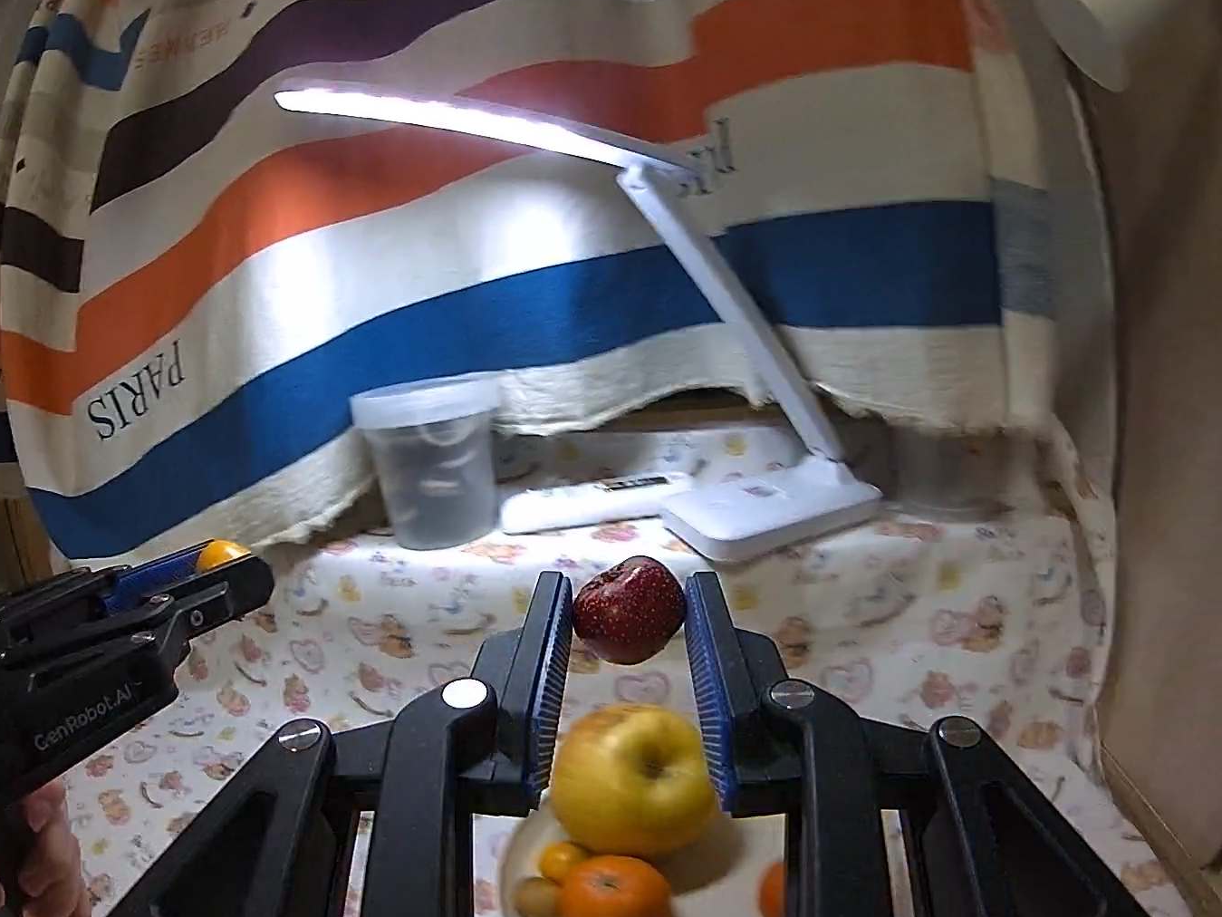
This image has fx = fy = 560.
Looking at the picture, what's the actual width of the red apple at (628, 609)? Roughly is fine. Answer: About 25 millimeters
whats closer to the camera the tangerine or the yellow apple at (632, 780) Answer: The tangerine
